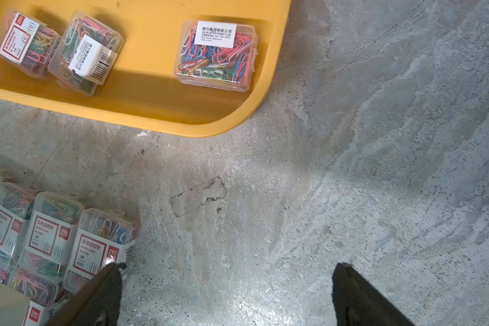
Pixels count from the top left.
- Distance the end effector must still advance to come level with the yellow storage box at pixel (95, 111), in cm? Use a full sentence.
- The approach-axis offset between the TCP and the yellow storage box at pixel (95, 111) is 10.7 cm.
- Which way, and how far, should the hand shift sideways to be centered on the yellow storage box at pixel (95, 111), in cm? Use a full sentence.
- The left/right displacement of the yellow storage box at pixel (95, 111) relative to the tool tip is 9.6 cm to the left.
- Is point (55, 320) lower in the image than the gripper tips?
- Yes.
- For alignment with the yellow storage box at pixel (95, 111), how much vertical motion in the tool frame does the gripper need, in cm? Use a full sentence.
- Relative to where the jaws point in the wrist view, the yellow storage box at pixel (95, 111) is 2.4 cm up.
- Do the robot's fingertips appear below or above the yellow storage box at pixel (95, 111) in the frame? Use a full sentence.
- In the frame, the robot's fingertips are below the yellow storage box at pixel (95, 111).
